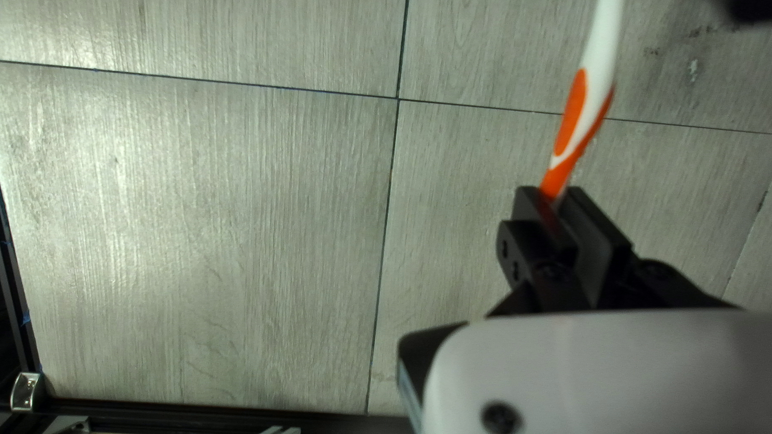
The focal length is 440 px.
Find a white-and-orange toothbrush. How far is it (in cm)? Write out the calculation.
Pixel: (591, 94)
Endpoints: (569, 94), (608, 107)
Apparent size = √((608 - 569)² + (107 - 94)²) = 41 px
Actual size ≈ 1.1 cm
Depth = focal length · actual size / apparent size = 440 · 1.1 / 41 = 11.8 cm
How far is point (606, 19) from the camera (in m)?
0.105
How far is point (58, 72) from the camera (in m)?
0.312
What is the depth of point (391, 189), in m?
0.348
